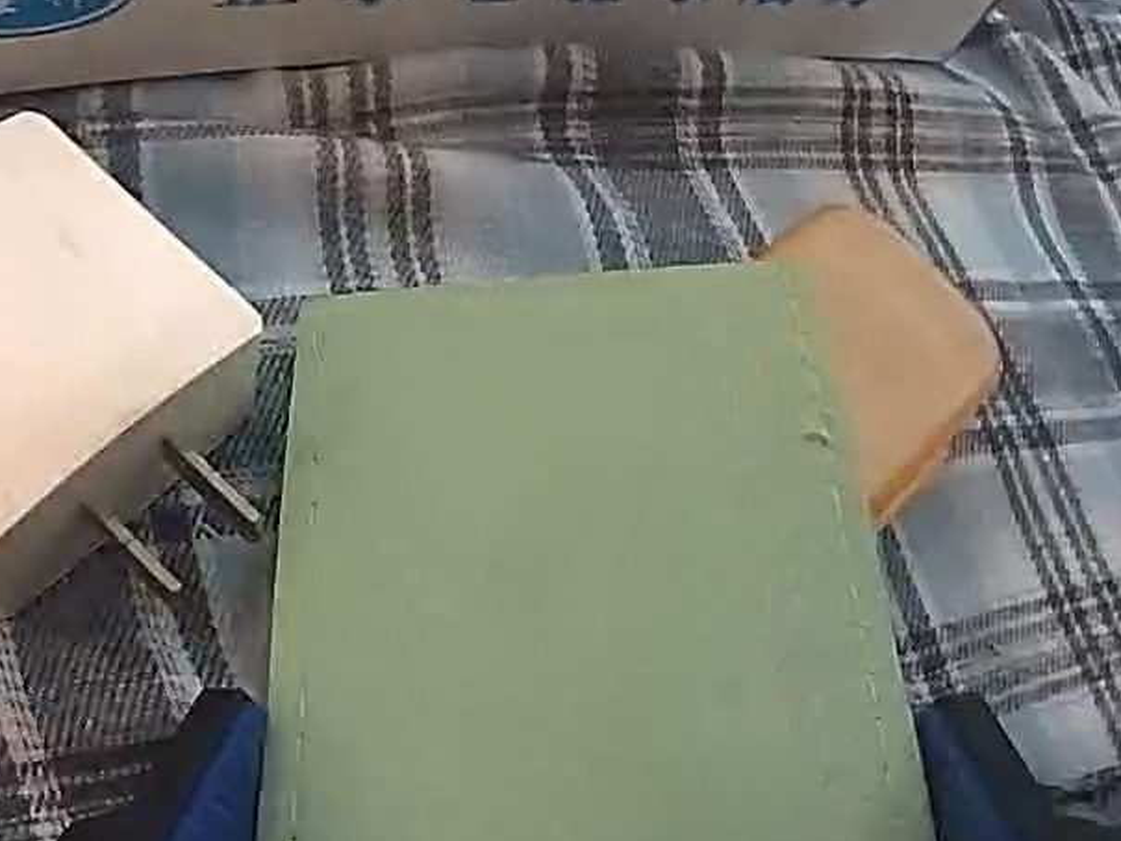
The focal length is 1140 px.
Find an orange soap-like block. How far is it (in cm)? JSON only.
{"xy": [901, 349], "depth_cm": 16.5}
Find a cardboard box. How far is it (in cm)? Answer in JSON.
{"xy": [373, 6], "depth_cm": 16.7}
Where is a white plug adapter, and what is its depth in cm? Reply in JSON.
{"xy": [21, 358], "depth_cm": 11.6}
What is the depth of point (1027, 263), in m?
0.22
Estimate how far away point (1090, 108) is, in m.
0.24
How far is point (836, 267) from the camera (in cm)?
16.8
